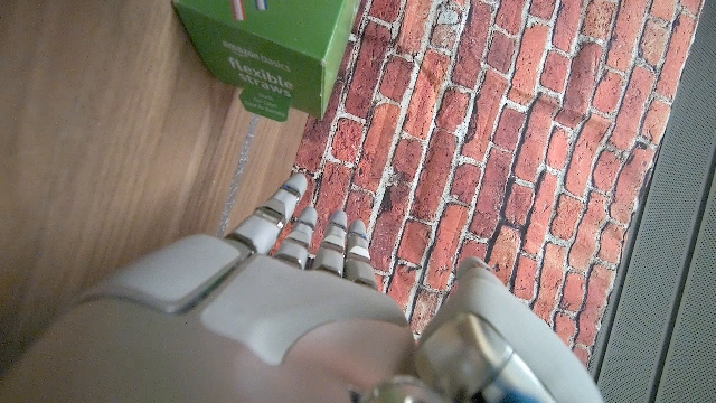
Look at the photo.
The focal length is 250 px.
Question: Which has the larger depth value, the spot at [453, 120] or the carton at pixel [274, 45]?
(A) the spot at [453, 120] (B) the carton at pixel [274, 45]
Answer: A

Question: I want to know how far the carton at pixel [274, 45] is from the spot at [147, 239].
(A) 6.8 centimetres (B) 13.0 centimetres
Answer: B

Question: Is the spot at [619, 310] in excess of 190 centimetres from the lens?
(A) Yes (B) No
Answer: B

